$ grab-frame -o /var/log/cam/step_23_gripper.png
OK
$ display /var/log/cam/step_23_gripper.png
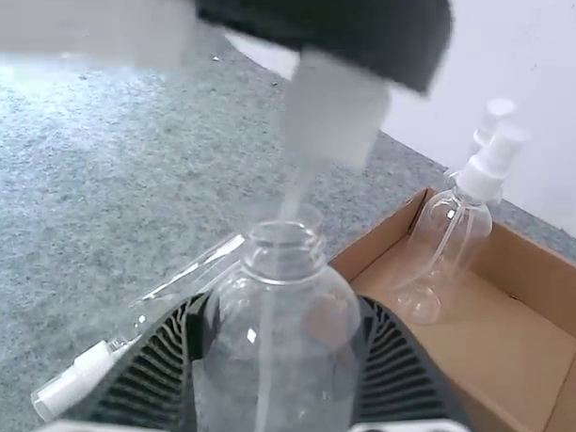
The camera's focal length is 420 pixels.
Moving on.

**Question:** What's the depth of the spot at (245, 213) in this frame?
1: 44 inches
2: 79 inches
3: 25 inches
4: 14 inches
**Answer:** 4

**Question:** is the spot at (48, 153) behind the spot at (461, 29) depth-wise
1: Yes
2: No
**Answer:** 2

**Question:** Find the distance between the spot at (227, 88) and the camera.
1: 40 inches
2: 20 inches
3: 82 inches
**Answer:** 2

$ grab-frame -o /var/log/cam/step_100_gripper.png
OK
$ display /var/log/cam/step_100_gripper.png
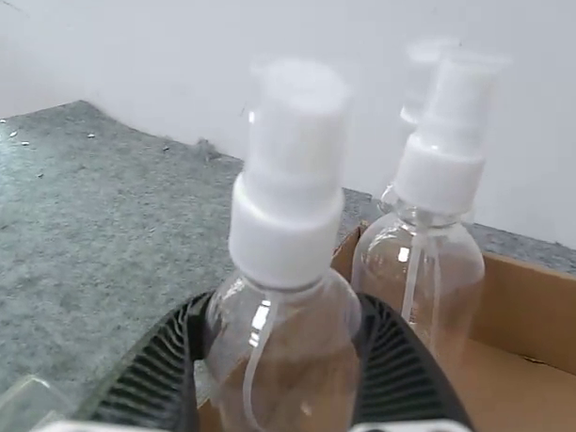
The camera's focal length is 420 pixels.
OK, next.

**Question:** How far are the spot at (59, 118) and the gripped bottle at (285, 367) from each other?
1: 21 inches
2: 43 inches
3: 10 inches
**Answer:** 1

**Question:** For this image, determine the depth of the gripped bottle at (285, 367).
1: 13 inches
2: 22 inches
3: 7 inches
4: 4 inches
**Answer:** 4

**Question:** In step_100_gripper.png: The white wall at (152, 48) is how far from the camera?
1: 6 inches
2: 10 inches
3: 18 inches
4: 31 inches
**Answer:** 3

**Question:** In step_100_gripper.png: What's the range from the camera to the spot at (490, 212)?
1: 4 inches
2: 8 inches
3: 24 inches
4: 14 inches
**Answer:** 4

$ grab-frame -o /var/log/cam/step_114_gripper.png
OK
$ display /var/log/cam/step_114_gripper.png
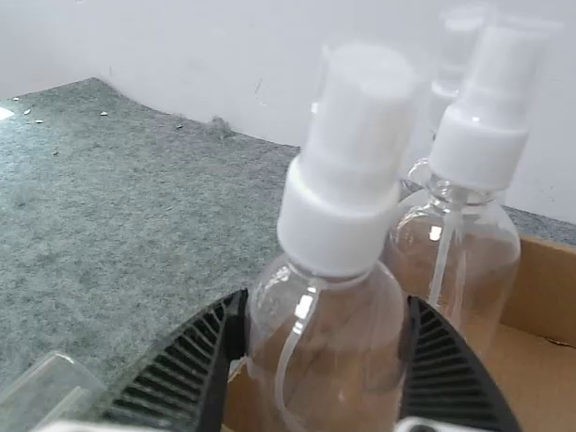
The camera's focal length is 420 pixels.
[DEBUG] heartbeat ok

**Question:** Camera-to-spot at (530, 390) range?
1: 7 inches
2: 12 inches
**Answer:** 1

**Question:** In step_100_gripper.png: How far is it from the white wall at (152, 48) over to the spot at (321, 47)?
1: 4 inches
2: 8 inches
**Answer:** 2

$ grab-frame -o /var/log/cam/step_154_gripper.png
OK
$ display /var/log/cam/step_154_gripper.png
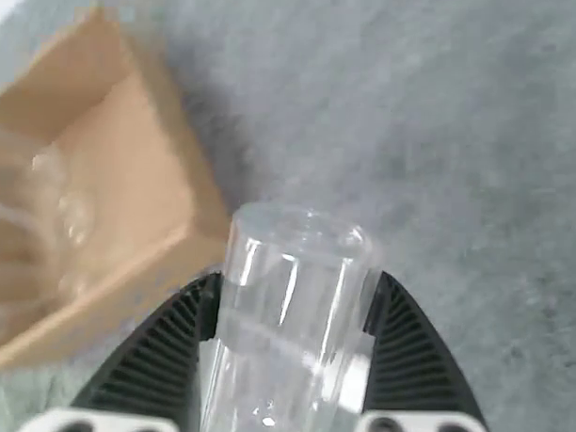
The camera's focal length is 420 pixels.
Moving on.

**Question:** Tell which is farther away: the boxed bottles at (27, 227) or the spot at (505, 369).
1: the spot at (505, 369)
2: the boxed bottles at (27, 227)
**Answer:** 2

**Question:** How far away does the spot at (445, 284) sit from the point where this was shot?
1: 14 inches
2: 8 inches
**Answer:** 2

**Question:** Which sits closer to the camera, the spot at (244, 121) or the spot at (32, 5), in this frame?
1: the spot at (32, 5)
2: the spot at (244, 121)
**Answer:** 2

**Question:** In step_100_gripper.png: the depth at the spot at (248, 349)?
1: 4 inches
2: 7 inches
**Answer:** 1

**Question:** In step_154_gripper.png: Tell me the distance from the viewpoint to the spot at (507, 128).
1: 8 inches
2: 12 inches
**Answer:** 1

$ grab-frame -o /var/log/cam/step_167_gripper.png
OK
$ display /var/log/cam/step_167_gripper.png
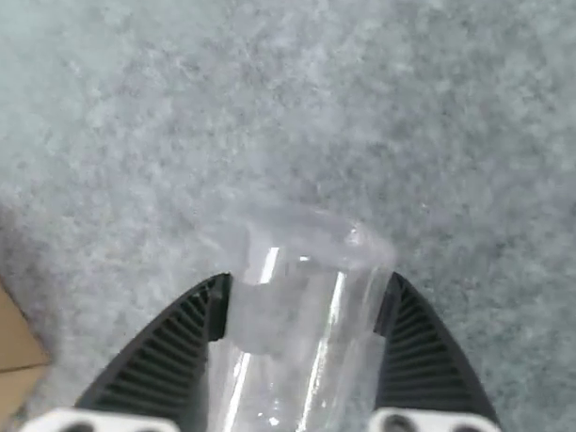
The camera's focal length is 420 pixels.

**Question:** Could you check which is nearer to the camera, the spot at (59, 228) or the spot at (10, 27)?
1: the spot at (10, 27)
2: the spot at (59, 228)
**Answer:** 2

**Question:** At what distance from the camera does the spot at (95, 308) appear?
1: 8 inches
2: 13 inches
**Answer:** 1

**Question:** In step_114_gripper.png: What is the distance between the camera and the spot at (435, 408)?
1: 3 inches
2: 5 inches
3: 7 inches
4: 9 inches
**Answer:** 1

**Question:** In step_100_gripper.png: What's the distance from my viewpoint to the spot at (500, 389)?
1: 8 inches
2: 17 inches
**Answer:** 1

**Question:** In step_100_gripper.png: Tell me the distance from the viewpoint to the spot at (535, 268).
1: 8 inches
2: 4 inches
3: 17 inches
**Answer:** 1

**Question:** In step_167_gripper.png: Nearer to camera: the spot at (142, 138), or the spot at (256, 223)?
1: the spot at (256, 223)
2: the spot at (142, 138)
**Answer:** 1

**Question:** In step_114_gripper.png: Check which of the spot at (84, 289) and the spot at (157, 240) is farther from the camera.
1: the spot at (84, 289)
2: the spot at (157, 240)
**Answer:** 2

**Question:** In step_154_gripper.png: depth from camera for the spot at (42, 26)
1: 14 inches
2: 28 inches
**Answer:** 1

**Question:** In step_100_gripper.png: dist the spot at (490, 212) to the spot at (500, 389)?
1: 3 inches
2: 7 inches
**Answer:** 2

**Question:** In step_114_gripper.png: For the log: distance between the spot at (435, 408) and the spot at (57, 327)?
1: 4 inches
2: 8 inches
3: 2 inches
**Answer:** 2

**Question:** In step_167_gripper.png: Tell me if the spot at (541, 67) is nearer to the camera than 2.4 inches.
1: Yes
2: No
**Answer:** 2

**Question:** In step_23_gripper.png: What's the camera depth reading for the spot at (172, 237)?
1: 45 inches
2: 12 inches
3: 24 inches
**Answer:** 2

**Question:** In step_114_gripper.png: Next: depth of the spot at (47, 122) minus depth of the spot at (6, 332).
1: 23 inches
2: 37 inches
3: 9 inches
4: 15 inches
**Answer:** 3

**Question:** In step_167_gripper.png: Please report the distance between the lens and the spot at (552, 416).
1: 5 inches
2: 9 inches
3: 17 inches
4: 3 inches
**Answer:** 1

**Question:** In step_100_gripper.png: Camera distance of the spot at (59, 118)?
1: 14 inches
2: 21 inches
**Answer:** 2

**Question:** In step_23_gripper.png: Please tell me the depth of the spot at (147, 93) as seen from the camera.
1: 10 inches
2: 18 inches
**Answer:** 2

